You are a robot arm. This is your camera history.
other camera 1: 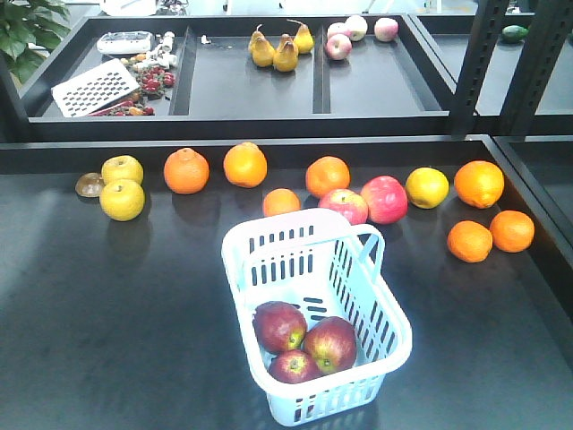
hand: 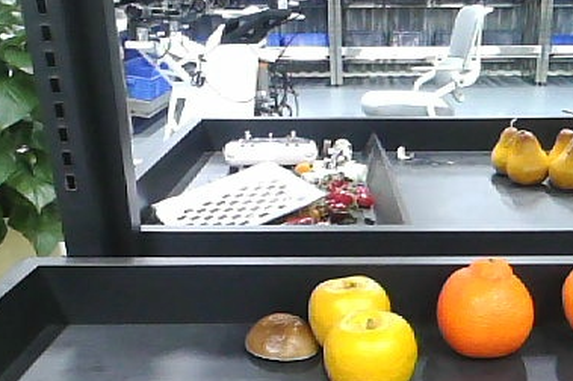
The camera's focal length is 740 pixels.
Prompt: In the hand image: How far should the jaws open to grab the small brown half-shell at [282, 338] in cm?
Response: 6.7 centimeters

